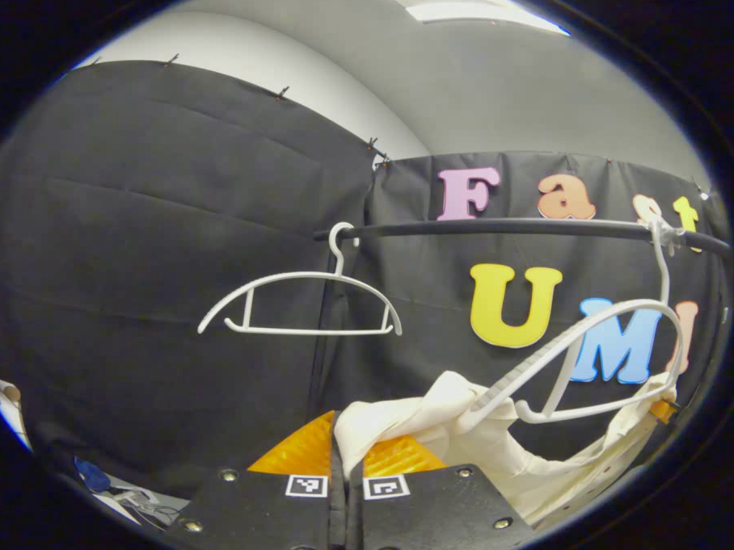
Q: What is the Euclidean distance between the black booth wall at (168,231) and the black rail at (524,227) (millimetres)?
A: ~892 millimetres
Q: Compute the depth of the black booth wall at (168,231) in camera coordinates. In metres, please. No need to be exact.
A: ~0.63 metres
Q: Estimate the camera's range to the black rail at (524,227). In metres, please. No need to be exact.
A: ~0.24 metres
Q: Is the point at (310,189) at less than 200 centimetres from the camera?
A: yes
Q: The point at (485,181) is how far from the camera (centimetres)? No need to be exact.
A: ~97 centimetres
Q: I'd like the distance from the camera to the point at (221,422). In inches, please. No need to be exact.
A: ~28 inches
